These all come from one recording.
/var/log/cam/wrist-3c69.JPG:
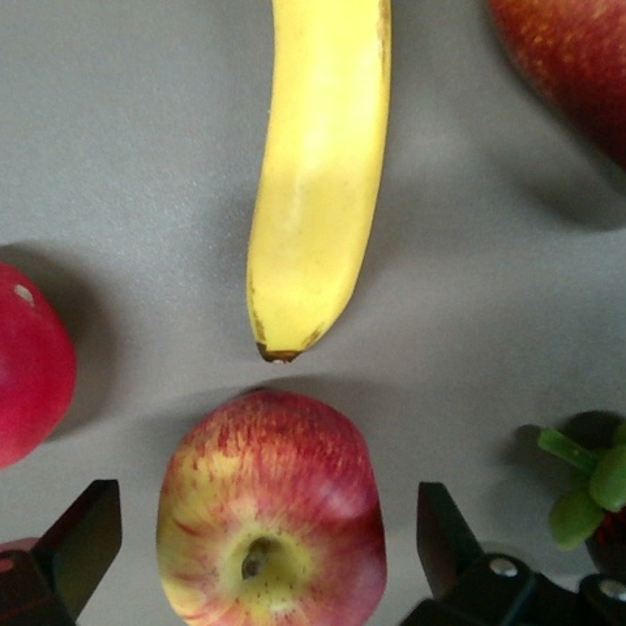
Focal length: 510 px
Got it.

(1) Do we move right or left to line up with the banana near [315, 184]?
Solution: right
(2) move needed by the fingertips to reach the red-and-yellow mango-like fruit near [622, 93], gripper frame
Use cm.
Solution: right by 9.3 centimetres, up by 12.3 centimetres, back by 2.5 centimetres
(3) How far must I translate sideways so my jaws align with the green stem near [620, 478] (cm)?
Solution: right by 10.9 centimetres
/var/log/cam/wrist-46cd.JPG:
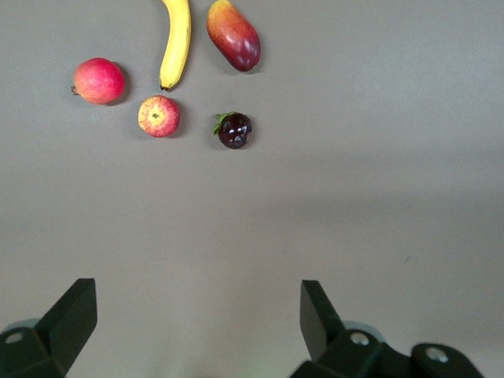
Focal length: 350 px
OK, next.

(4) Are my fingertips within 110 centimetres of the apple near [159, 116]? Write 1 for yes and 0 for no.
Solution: 1
